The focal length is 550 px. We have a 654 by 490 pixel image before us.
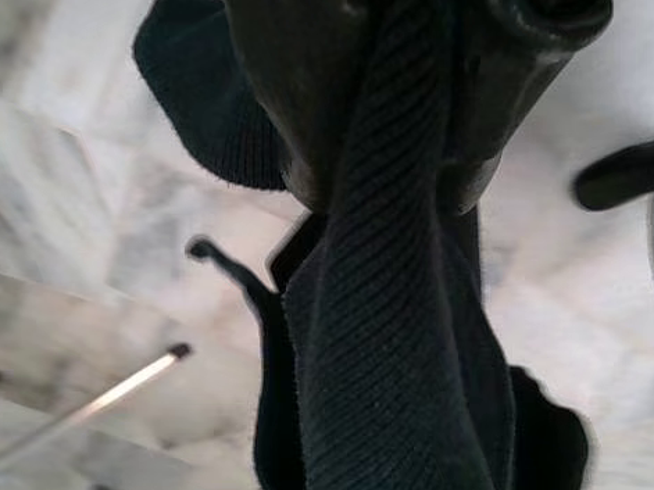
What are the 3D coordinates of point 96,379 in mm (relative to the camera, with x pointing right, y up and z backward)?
(-431, -253, -1048)

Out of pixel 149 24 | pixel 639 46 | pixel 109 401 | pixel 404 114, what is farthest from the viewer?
pixel 109 401

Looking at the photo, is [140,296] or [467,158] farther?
[140,296]

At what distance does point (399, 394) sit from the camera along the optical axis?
6.3 centimetres

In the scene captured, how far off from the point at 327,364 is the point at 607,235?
0.76 metres

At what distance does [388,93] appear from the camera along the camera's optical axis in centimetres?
5.7

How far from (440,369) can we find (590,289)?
0.79 metres

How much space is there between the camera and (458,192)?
7.6 centimetres

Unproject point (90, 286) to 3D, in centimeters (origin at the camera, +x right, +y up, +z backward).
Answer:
(-40.9, -7.3, -97.3)

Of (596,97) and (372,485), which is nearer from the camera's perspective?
(372,485)

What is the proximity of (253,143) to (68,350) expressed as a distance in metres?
1.07

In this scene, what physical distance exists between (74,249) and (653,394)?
957 mm

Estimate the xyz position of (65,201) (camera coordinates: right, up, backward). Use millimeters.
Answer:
(-429, 70, -924)

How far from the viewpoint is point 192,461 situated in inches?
42.31

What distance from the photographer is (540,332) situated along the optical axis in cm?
80.9

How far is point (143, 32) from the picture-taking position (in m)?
0.13

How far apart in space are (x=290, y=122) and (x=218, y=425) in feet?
3.40

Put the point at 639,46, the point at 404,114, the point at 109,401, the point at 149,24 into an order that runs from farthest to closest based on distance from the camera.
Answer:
the point at 109,401
the point at 639,46
the point at 149,24
the point at 404,114

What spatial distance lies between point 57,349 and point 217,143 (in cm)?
107.2

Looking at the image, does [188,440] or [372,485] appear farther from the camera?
[188,440]

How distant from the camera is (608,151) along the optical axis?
2.248 feet

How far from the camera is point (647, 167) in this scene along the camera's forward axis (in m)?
0.65

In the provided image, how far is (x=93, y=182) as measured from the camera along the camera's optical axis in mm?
899
